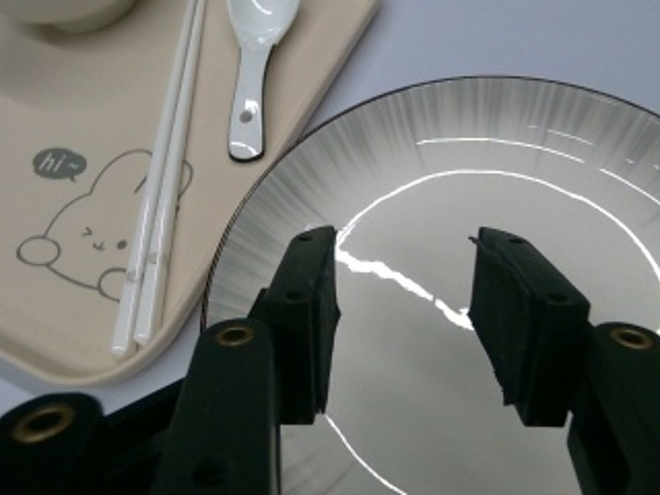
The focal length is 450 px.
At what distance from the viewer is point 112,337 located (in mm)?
181

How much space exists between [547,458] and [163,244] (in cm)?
16.2

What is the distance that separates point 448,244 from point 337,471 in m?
0.088

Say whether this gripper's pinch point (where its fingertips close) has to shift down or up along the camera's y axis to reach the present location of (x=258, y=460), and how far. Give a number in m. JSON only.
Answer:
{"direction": "down", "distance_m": 0.017}

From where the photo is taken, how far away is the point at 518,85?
0.557 ft

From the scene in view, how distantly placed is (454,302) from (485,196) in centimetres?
4.6

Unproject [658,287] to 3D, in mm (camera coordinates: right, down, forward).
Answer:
(112, 14, 144)

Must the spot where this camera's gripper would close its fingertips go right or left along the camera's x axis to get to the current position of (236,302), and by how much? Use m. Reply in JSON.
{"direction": "left", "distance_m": 0.049}

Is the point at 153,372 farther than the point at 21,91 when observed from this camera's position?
No

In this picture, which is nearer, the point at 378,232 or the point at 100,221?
the point at 378,232

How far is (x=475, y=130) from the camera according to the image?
0.180m

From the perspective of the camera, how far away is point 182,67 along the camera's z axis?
25.2cm

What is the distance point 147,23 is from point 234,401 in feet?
0.950

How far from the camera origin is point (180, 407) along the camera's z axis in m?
0.058

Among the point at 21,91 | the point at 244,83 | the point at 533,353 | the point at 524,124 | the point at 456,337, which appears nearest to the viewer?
the point at 533,353

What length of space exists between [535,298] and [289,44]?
221 millimetres

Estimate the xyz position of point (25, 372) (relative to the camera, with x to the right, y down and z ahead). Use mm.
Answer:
(-118, 49, 184)

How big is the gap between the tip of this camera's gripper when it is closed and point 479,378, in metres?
0.060

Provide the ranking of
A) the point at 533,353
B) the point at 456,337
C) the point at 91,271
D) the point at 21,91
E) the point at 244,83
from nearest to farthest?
the point at 533,353 → the point at 456,337 → the point at 91,271 → the point at 244,83 → the point at 21,91

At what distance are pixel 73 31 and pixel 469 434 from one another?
1.022 feet

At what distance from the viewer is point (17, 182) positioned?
23.3 centimetres

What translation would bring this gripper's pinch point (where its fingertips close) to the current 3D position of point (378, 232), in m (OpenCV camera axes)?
(0.001, -0.013, 0.065)

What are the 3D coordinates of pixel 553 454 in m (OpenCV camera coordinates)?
(0.068, 0.063, 0.131)

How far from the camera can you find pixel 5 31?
0.989 feet

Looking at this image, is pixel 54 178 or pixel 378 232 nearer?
pixel 378 232

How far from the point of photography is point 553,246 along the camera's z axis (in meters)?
0.160

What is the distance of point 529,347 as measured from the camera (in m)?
0.075
